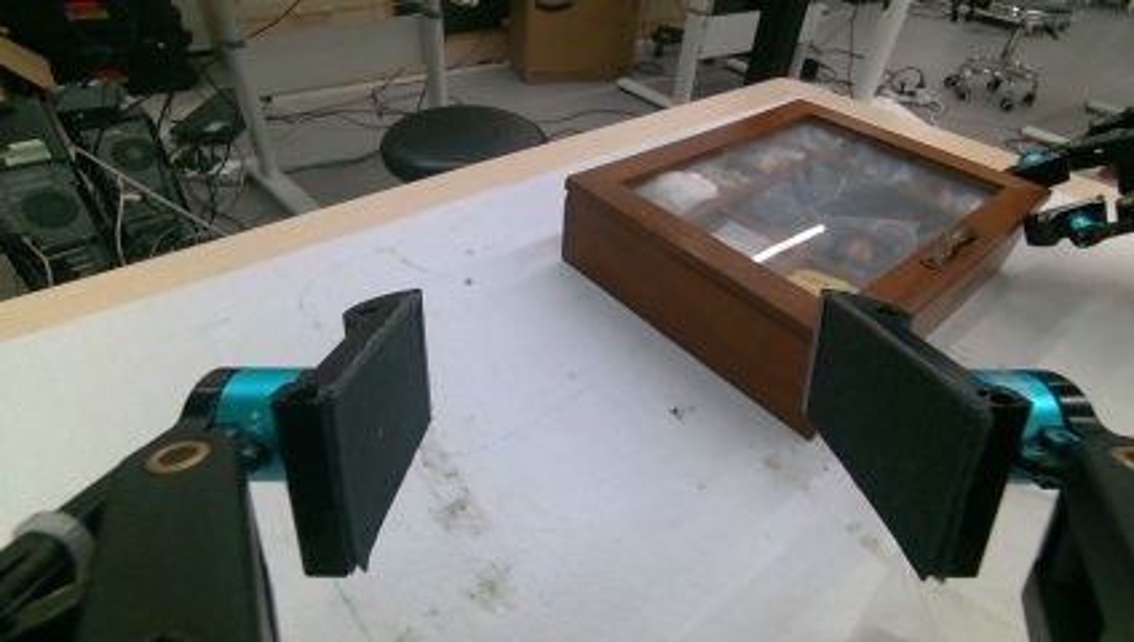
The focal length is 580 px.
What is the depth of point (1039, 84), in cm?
295.5
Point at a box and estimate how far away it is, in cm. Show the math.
Position in the image: (573, 36)
Endpoints: (509, 41), (635, 41)
Apparent size = 635 − 509 = 126 px
Physical size ≈ 56.5 cm
Depth = focal length × physical size ÷ apparent size = 580 × 56.5 ÷ 126 = 260.1 cm
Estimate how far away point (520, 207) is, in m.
0.443
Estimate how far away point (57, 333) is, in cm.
31.1
